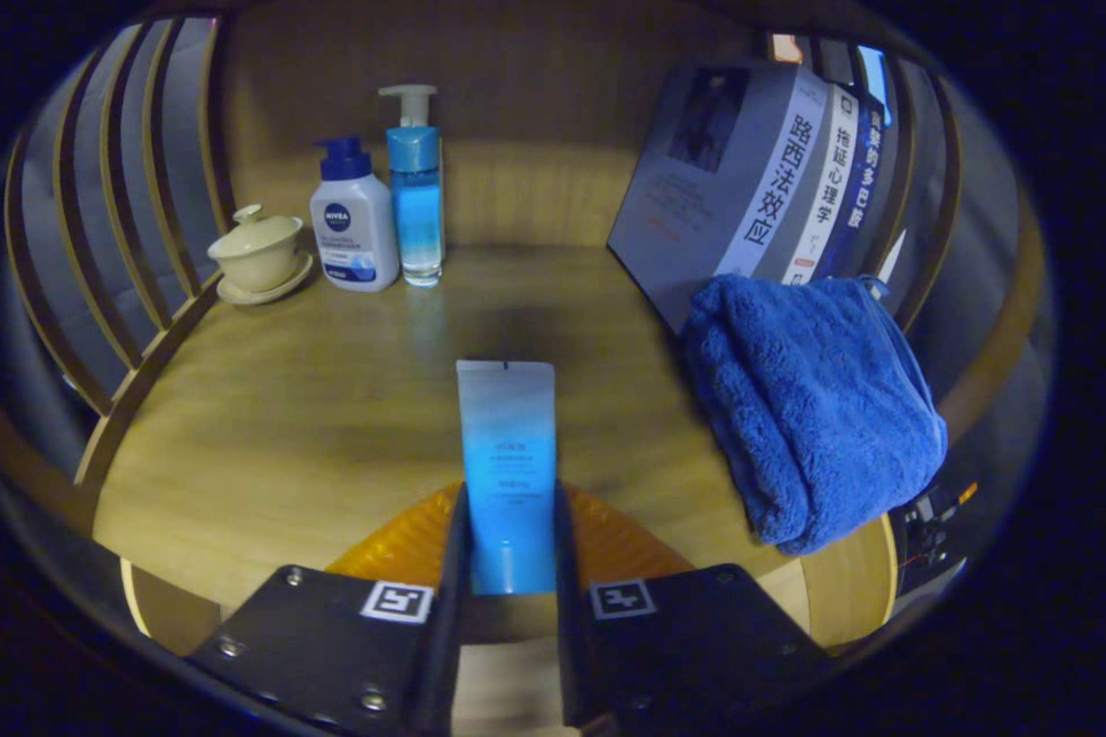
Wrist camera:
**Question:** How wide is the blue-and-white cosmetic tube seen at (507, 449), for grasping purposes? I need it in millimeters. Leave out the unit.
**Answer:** 35

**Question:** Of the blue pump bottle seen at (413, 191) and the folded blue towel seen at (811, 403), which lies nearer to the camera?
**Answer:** folded blue towel

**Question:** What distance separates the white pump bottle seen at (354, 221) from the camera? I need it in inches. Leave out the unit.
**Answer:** 9.3

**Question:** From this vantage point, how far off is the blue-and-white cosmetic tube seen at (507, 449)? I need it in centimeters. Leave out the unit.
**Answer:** 13.4

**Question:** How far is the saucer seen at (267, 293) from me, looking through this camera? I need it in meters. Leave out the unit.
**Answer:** 0.252

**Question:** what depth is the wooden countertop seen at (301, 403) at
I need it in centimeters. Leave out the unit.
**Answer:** 18.9

